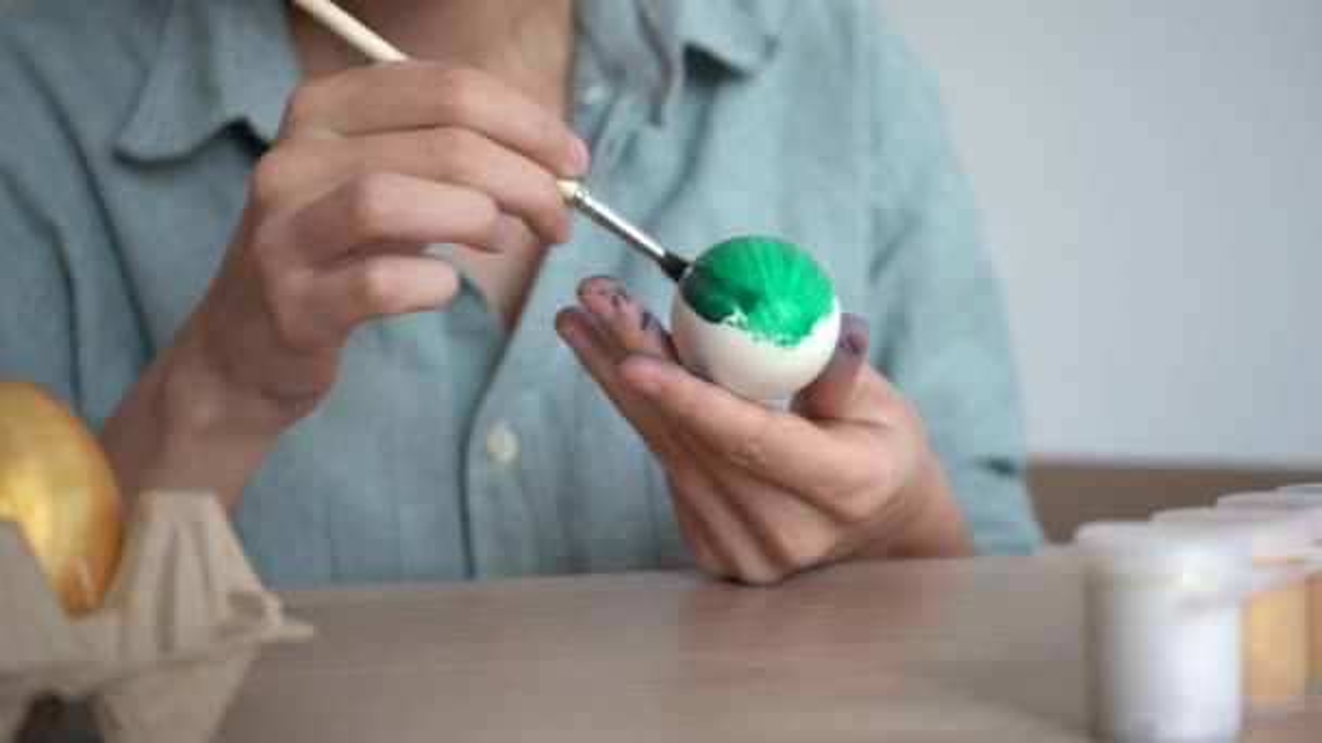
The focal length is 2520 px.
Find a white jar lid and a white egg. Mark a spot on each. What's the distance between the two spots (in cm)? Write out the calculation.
White jar lid: pixel (1160, 548), depth ~ 51.0 cm
White egg: pixel (751, 353), depth ~ 65.0 cm
Gap in the image plane ~ 8.8 cm
Depth gap = 65.0 - 51.0 = 14.0 cm
Distance = sqrt(gap in the image plane**2 + depth gap**2) = sqrt(8.8**2 + 14.0**2) = 16.5 cm
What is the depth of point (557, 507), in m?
0.844
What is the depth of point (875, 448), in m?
0.689
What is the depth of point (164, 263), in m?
0.856
